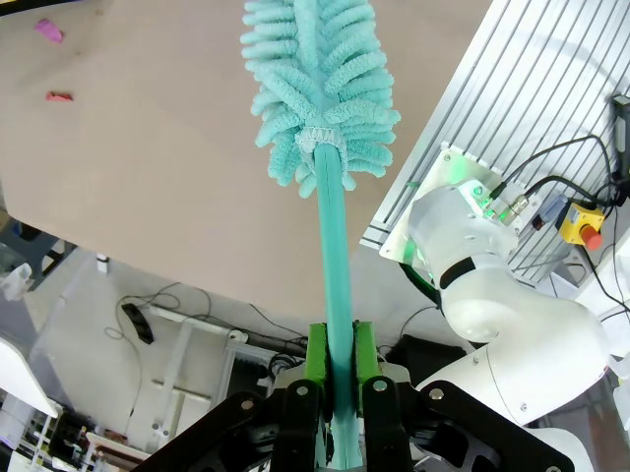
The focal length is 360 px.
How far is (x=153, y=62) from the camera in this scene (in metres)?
0.341

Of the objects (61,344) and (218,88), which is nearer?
(218,88)

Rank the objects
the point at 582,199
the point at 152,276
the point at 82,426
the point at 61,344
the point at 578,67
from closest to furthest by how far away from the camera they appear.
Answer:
the point at 578,67 → the point at 582,199 → the point at 152,276 → the point at 61,344 → the point at 82,426

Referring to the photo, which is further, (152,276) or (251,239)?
(152,276)

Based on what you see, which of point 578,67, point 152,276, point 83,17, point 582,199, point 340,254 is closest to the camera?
point 340,254

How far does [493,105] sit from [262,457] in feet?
1.876

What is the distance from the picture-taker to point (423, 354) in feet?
6.391

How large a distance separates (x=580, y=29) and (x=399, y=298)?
1.576m

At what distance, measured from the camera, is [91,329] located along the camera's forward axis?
2.175 metres

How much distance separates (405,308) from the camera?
6.153 ft

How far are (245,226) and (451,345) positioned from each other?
193.7cm

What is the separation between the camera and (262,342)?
79.86 inches

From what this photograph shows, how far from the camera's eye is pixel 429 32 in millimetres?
320

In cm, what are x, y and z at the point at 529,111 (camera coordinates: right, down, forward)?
(34.8, -21.5, 49.4)

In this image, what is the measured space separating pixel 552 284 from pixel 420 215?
0.430m

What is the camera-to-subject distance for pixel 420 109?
0.375m

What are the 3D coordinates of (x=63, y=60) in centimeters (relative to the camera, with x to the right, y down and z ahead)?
(-32.2, -22.9, 32.6)

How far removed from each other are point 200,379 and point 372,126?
8.561 feet

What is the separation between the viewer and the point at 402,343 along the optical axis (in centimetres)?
201.1

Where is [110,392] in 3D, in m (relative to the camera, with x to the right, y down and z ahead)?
(-1.978, 1.440, 2.790)

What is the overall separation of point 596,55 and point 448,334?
1.854 m

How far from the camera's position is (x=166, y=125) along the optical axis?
390 mm
